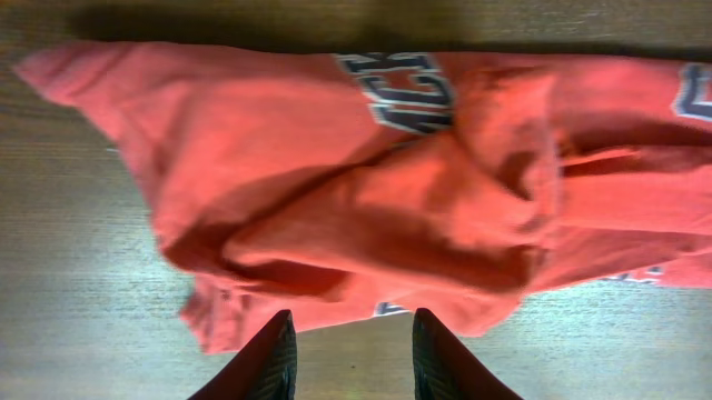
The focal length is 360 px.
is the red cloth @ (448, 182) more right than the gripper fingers Yes.
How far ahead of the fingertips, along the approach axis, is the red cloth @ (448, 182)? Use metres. 0.084 metres forward.
